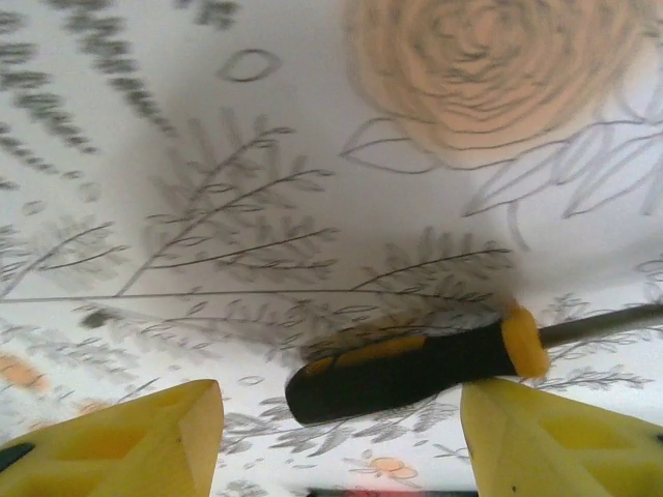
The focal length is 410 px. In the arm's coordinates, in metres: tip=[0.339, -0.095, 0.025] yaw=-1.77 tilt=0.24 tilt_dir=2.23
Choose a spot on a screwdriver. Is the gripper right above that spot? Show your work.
Screwdriver: pixel (414, 361)
Spot straight below the gripper: (346, 374)
Gap right in the image ≈ 0.015 m
Gap up in the image ≈ 0.006 m
Image right, in the arm's axes = (cos(yaw), sin(yaw)) = (cos(-1.77), sin(-1.77)) = (-0.198, -0.980)
Image up, in the arm's axes = (-sin(yaw), cos(yaw)) = (0.980, -0.198)
Move = gap right * image right + gap up * image up = 0.015 * (-0.198, -0.980) + 0.006 * (0.980, -0.198) = (0.003, -0.016) m
New position = tip + move = (0.339, -0.095) + (0.003, -0.016) = (0.342, -0.111) m
Distance to move = sqrt(0.003^2 + (-0.016)^2) = 0.016 m
Lined up (within 0.02 m)? 0.016 < 0.02, so yes
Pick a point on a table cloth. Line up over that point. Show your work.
Table cloth: pixel (310, 123)
Spot straight below the gripper: (346, 374)
Gap right in the image ≈ -0.007 m
Gap up in the image ≈ 0.060 m
Image right, in the arm's axes = (cos(yaw), sin(yaw)) = (cos(-1.77), sin(-1.77)) = (-0.198, -0.980)
Image up, in the arm's axes = (-sin(yaw), cos(yaw)) = (0.980, -0.198)
Move = gap right * image right + gap up * image up = -0.007 * (-0.198, -0.980) + 0.060 * (0.980, -0.198) = (0.060, -0.005) m
New position = tip + move = (0.339, -0.095) + (0.060, -0.005) = (0.399, -0.100) m
Distance to move = sqrt(0.060^2 + (-0.005)^2) = 0.060 m
Lined up to begin with (within 0.02 m)? 0.060 >= 0.02, so no
